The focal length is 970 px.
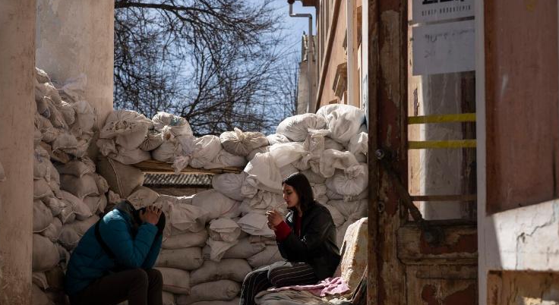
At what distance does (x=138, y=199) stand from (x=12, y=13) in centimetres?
252

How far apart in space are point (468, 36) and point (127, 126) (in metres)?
4.70

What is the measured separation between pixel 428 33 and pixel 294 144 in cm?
415

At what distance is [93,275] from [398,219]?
3494mm

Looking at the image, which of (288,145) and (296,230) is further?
(288,145)

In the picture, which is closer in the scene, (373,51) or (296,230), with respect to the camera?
(373,51)

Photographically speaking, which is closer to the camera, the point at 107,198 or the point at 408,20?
the point at 408,20

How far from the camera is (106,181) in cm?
813

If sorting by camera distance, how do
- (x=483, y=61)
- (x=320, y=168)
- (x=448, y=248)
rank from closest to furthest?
(x=483, y=61), (x=448, y=248), (x=320, y=168)

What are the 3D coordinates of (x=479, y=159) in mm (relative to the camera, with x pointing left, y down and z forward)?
(-595, 21, 2861)

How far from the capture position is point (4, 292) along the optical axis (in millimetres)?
5873

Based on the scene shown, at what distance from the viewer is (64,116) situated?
738cm

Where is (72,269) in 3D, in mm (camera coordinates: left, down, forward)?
(1446, 820, 6764)

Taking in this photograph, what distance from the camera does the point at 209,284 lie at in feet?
26.5

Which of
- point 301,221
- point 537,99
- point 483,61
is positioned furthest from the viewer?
point 301,221

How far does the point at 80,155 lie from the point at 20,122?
5.21ft

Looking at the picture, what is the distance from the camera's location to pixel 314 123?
8.07 meters

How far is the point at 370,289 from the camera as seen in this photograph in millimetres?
3805

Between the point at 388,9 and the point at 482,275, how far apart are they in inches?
56.0

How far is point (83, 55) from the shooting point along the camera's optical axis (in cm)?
840

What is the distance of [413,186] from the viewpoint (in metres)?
4.12

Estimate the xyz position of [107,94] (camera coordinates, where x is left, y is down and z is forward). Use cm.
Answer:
(151, -51, 852)

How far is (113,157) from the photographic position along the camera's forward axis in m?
8.11
